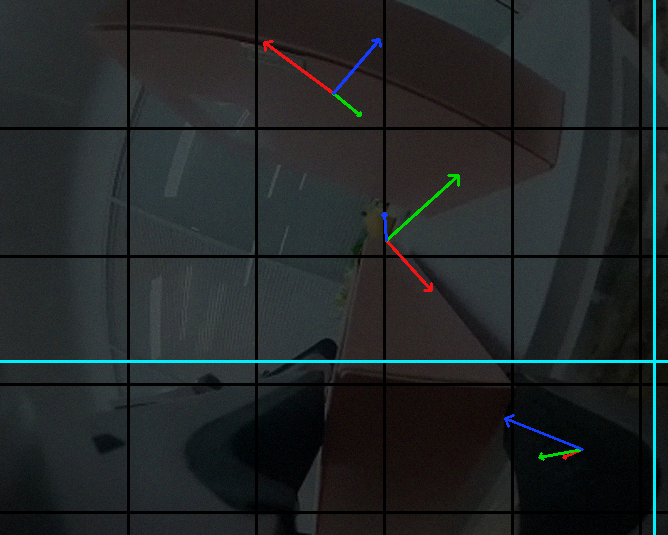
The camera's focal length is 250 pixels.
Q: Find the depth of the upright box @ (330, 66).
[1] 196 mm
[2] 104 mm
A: 2
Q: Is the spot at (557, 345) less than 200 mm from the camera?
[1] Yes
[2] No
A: 1
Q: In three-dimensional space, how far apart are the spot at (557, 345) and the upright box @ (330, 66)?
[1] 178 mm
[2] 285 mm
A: 1
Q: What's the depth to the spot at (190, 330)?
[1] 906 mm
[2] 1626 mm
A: 2
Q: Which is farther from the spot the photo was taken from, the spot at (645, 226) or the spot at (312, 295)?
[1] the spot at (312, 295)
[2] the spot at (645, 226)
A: 1
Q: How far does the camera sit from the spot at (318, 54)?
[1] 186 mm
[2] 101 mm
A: 2
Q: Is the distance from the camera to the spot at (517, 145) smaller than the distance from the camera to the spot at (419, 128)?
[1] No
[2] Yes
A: 2
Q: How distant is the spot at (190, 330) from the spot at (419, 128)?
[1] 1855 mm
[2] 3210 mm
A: 1
